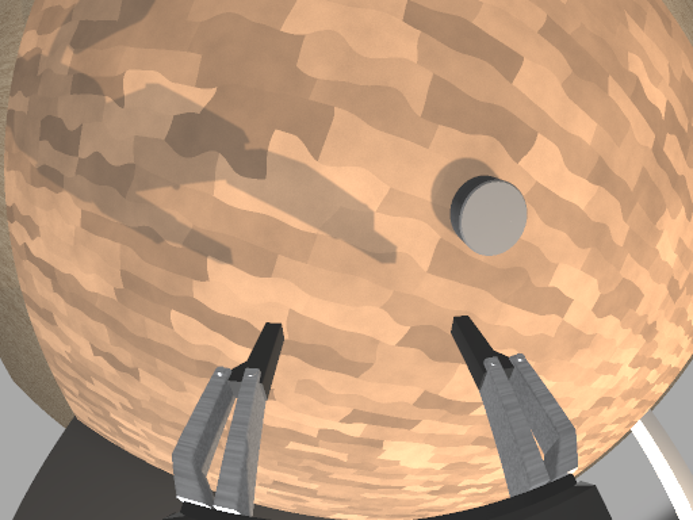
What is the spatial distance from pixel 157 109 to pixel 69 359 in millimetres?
414

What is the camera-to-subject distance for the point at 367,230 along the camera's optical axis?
182 mm

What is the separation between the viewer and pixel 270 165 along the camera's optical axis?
166mm

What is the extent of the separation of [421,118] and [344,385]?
22.3 cm

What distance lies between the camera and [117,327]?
229 mm

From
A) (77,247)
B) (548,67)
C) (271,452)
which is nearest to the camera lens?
(548,67)

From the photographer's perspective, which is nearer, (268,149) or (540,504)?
(540,504)

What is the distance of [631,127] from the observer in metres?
0.135

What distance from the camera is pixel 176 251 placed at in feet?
0.627

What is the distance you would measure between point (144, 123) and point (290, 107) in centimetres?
11.2

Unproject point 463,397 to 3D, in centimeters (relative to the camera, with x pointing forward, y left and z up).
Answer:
(25.1, -12.0, -14.1)

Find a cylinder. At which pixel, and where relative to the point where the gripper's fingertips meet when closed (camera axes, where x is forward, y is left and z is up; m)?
(489, 214), offset (0.003, -0.073, 0.066)

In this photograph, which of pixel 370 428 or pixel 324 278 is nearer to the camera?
pixel 324 278

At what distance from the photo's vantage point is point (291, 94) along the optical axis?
5.81 inches

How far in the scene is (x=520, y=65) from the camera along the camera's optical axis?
131 millimetres

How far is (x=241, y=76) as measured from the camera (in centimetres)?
14.2

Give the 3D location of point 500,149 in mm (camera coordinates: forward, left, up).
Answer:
(156, -100, 72)

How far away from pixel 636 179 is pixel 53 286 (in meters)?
0.635
